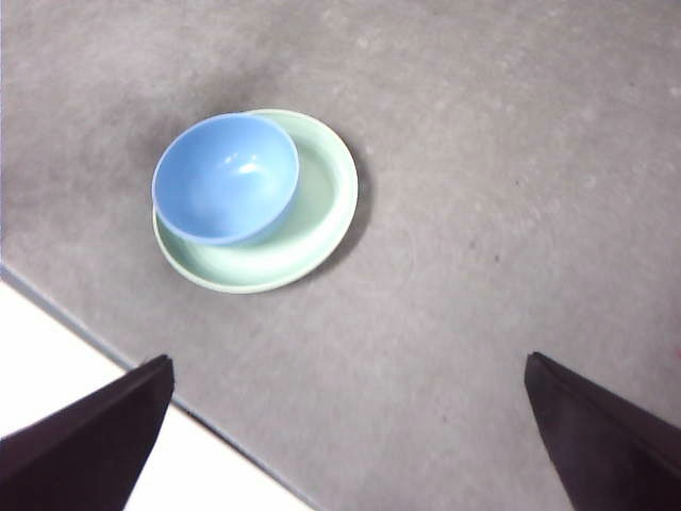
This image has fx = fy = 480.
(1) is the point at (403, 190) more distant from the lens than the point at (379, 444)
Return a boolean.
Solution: True
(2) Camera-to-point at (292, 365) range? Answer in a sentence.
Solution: Relative to the camera, the point at (292, 365) sits at a depth of 0.414 m.
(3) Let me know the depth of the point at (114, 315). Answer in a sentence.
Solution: Measured from the camera, the point at (114, 315) is 0.453 m away.
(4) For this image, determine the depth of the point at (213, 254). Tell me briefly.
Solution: The point at (213, 254) is at a depth of 0.463 m.
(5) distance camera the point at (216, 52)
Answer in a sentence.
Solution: From the look of it, the point at (216, 52) is 0.574 m from the camera.
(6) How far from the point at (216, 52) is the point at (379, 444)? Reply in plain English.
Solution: Straight-line distance, the point at (379, 444) to the point at (216, 52): 0.472 m.
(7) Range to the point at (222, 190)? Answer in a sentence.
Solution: The photo places the point at (222, 190) at a depth of 0.482 m.
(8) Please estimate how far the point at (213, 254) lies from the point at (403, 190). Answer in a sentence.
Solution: The point at (213, 254) and the point at (403, 190) are 0.195 m apart.
